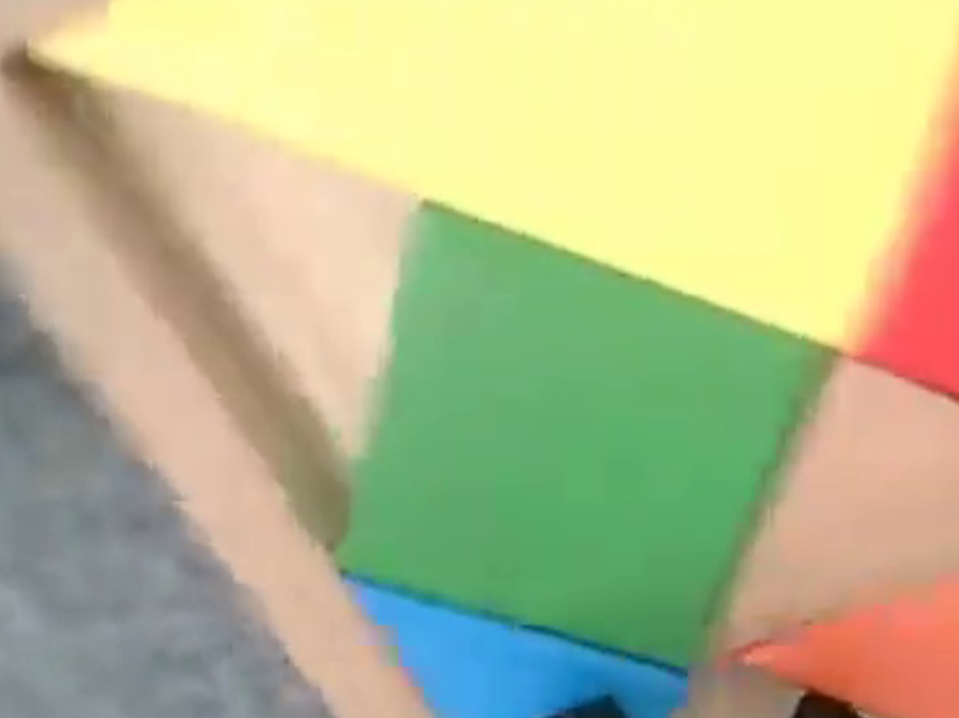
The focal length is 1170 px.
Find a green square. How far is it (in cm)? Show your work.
Position in the image: (580, 432)
Endpoints: (381, 384), (750, 519)
Size in the image = sqrt((750 - 381)**2 + (519 - 384)**2) = 393 px
Real size ~ 3.7 cm
Depth = focal length * real size / size in the image = 1170 * 3.7 / 393 = 11.0 cm
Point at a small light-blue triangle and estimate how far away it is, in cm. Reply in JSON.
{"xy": [495, 677], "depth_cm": 12.3}
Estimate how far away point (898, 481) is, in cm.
11.2
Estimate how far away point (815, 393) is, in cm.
10.8
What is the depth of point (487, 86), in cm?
9.4
